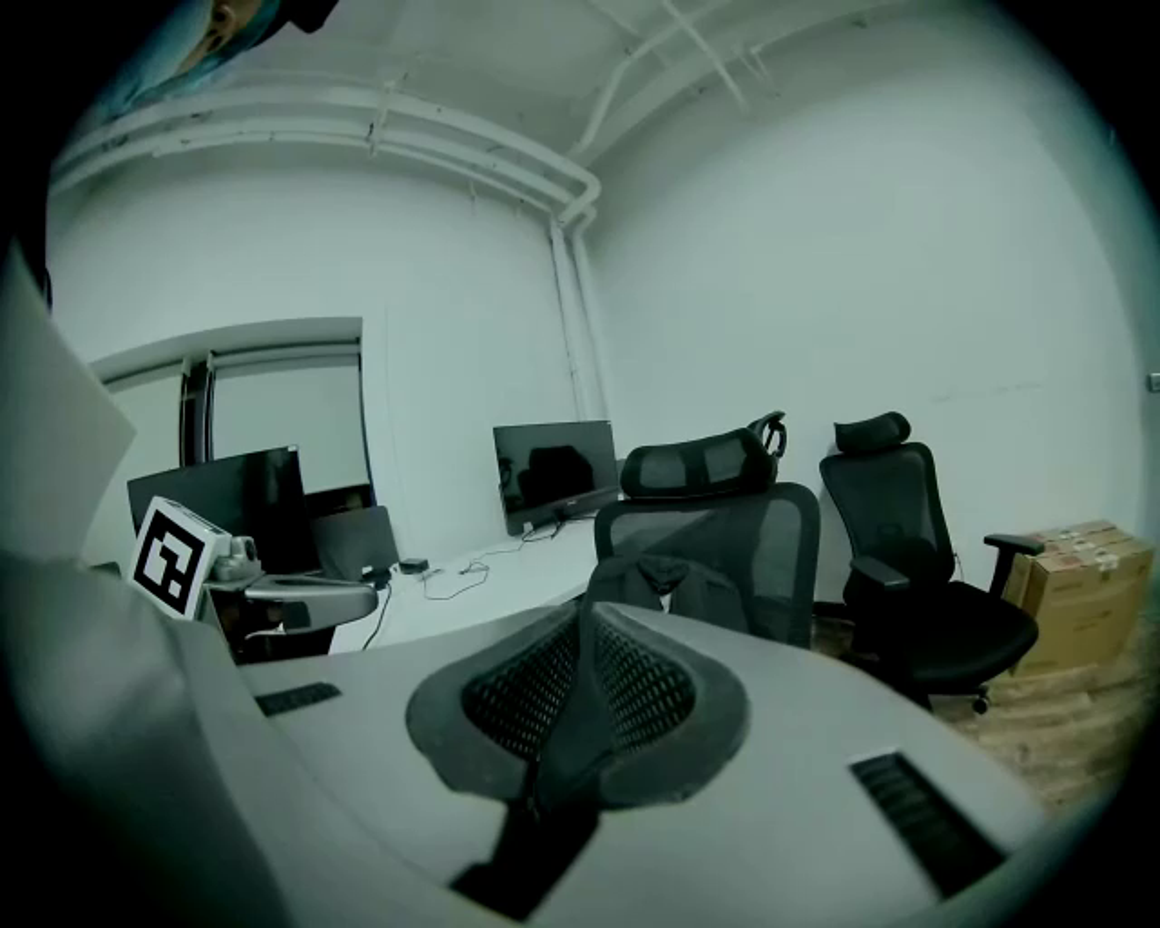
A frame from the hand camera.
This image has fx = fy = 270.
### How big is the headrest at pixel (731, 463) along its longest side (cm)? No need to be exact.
39

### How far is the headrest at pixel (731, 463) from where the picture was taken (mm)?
651

